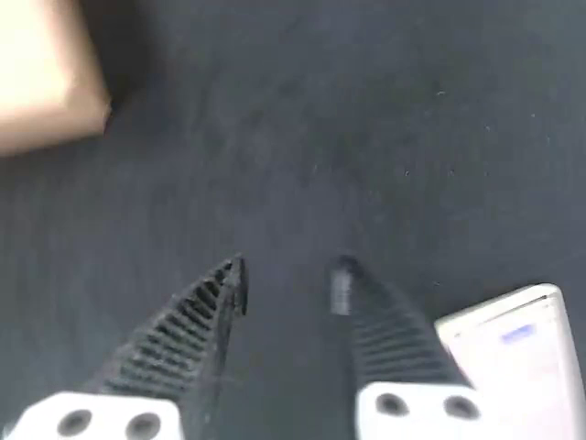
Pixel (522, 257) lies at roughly 0.234 meters from the camera.
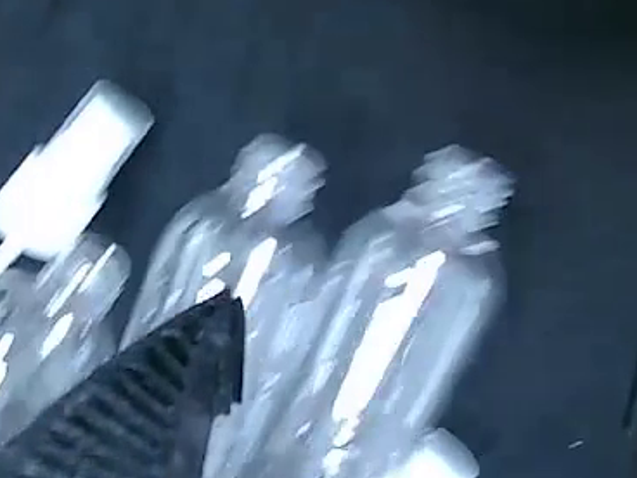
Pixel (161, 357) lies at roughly 0.114 meters from the camera.
